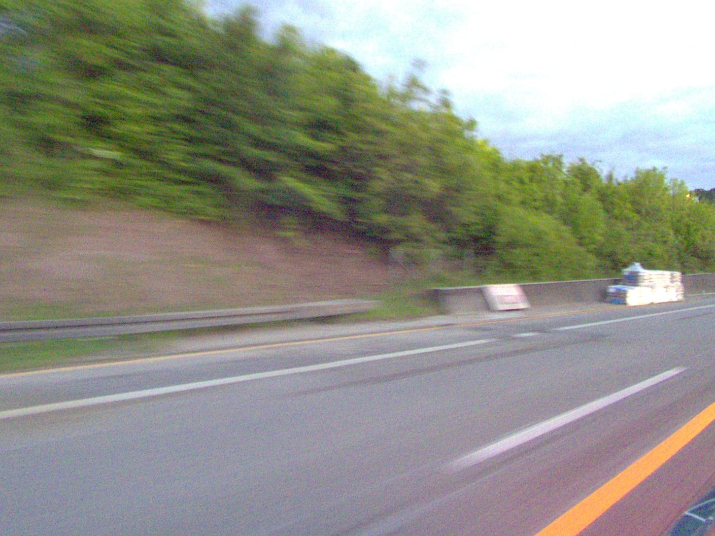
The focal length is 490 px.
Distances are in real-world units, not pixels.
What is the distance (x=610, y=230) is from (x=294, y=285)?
26.9 metres

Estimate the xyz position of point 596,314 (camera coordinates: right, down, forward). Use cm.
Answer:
(901, 170, 1962)

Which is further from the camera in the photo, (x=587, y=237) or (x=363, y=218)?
(x=587, y=237)

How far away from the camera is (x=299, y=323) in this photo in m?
12.3

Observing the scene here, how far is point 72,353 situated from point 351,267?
1322 cm

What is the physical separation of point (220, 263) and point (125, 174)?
16.6 feet

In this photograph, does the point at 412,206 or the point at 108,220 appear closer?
the point at 108,220

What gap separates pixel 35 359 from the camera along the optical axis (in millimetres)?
7093

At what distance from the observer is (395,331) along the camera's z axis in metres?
12.7

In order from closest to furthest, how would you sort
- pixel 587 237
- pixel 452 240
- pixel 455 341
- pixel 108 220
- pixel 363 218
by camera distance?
pixel 455 341 → pixel 108 220 → pixel 363 218 → pixel 452 240 → pixel 587 237

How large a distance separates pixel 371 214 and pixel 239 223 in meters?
5.74

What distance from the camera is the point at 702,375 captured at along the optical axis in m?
7.95

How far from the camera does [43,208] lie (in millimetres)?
14231

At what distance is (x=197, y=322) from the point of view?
31.6 feet

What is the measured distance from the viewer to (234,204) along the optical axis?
60.3ft

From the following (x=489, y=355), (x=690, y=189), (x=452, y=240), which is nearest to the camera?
(x=489, y=355)

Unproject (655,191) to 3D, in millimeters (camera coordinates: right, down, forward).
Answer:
(27084, -6692, 47958)

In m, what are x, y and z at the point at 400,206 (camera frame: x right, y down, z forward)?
(1.86, -2.62, 22.06)

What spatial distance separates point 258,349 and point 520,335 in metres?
6.66

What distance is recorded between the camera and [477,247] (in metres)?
26.0

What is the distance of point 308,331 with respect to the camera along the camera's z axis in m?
11.5

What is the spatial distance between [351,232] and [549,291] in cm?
917

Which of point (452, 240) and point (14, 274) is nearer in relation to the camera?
point (14, 274)
